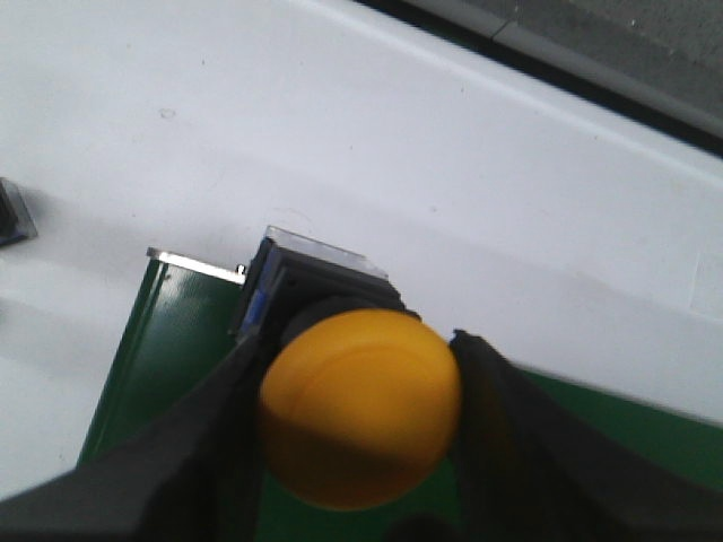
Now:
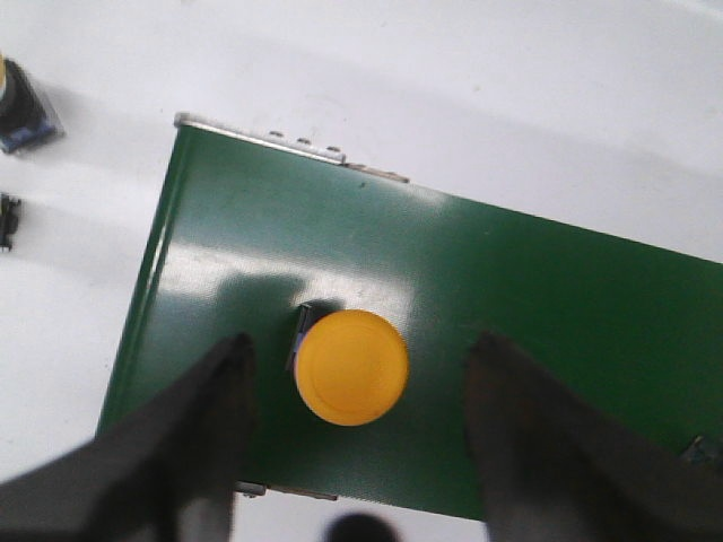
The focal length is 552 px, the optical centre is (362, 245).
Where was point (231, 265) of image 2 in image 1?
hidden
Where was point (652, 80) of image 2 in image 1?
[589, 208]
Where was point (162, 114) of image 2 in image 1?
[134, 219]
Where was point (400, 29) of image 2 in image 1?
[366, 150]
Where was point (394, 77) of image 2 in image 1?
[357, 193]
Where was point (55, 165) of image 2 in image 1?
[26, 262]
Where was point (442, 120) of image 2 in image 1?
[398, 235]
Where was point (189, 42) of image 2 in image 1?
[166, 151]
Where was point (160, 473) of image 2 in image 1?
on the gripper
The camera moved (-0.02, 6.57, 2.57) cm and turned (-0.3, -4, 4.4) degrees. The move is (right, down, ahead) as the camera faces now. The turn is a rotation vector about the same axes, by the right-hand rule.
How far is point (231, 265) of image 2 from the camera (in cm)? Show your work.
Same point in image 1: hidden, so can't triangulate
Depth ≈ 24.9 cm
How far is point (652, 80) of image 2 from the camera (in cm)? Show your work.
Same point in image 1: (589, 208)
Lens distortion: small
With the camera's turn undone = (589, 208) rotated by (0.3, 4, -4.4) degrees = (632, 184)
Shift in y = 184 - 80 = 104 px
Pixels from centre = 184 - 245 = -61 px
Depth = (focal length * move down - pixels from centre * move ahead) / shift = (552 * 6.57 - (-61) * 2.57) / 104 = (3626.64 - (-156.77)) / 104 = 3783.41 / 104 = 36.4 cm
